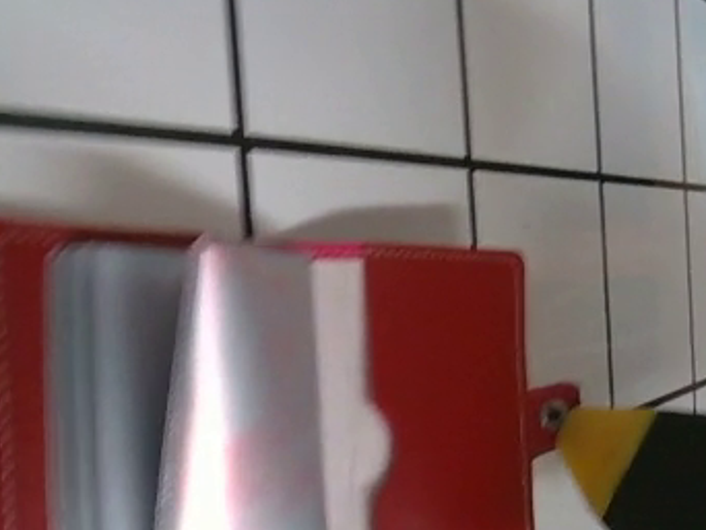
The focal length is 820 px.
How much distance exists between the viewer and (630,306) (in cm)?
36.5

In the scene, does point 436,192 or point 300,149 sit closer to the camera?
point 300,149

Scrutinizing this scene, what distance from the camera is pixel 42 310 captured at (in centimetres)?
14.6

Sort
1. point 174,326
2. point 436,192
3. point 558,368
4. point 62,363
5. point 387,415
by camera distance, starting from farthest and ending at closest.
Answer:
point 558,368 → point 436,192 → point 387,415 → point 174,326 → point 62,363

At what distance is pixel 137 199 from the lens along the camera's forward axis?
0.169 meters

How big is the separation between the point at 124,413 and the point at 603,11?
284mm

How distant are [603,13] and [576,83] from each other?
0.044 meters

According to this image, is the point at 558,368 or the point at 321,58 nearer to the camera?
the point at 321,58

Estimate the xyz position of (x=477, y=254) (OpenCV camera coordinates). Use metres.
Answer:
(0.034, -0.002, 0.235)

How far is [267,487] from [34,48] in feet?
0.328

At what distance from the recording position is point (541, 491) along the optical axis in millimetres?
295

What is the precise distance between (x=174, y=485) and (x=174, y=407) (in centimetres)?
1.6

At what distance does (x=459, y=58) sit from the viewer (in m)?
0.271

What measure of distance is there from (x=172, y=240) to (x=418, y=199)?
0.093 m

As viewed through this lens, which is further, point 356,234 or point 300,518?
point 356,234

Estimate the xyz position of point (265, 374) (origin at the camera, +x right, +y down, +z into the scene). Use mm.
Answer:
(-19, 23, 172)

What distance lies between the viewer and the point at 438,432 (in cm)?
22.1

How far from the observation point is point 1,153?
146 millimetres

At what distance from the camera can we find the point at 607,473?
23.5 cm

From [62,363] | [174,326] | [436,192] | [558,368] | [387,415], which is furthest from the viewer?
[558,368]

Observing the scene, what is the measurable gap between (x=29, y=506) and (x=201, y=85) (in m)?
0.098

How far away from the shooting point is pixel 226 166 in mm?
189

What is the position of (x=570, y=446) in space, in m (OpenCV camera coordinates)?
(0.067, 0.057, 0.257)
